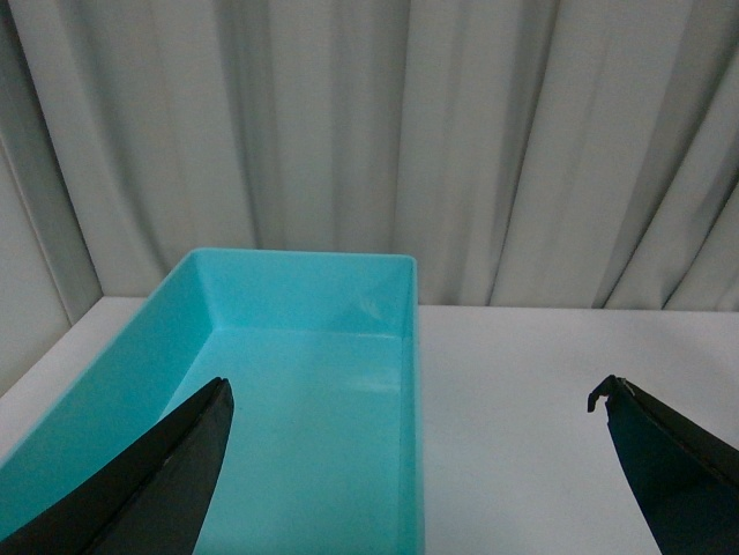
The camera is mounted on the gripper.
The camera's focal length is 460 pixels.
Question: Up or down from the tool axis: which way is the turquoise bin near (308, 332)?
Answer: Down

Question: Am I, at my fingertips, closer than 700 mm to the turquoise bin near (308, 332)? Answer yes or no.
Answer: Yes

